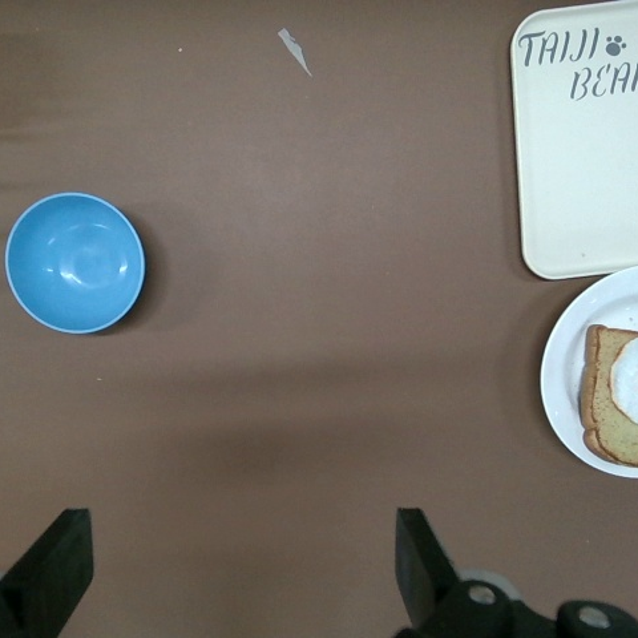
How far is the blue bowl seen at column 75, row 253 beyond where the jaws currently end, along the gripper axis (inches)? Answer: about 14.7 inches
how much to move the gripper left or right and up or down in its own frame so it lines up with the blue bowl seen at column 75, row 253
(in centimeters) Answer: 19.9 centimeters left, 10.4 centimeters up
